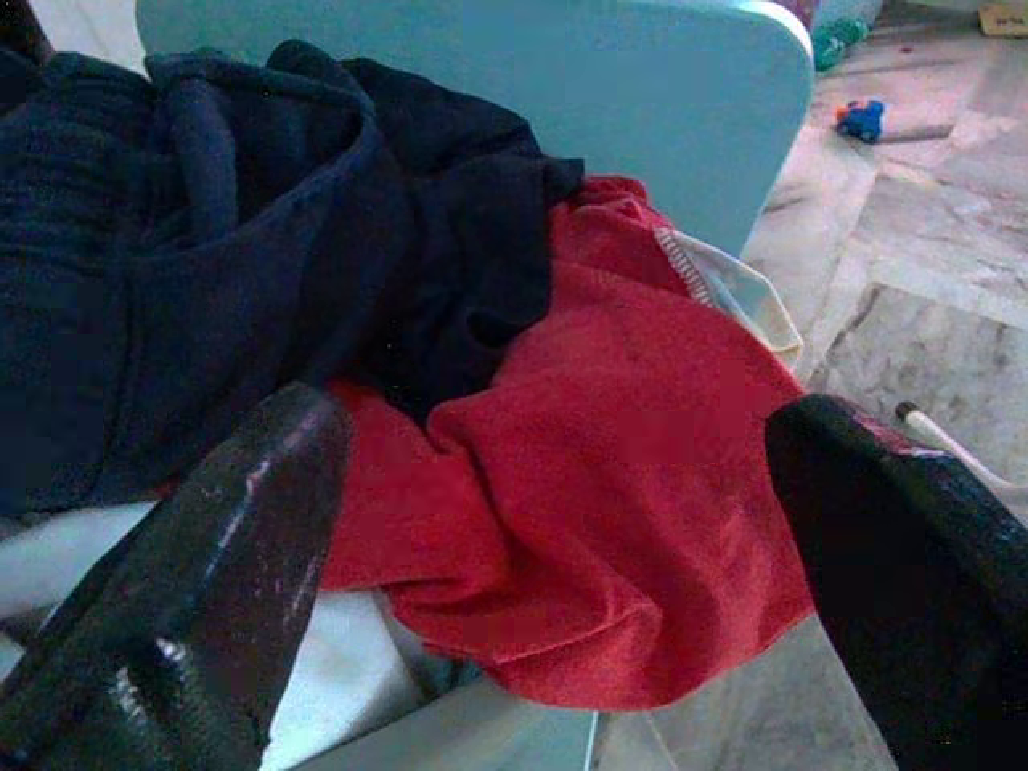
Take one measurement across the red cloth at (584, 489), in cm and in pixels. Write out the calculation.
Actual size ≈ 11.4 cm
Edges: (415, 629), (760, 346)
Size in the image = √((760 − 415)² + (629 − 346)²) = 446 px
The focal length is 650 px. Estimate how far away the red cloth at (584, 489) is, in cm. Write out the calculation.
Distance from the camera = focal length × actual size ÷ size in the image = 650 × 11.4 ÷ 446 = 16.6 cm
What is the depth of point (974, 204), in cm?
118.8
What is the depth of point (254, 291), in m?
0.172
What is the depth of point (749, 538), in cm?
15.4
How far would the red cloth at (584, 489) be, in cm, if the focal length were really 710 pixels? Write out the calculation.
Distance from the camera = focal length × actual size ÷ size in the image = 710 × 11.4 ÷ 446 = 18.1 cm
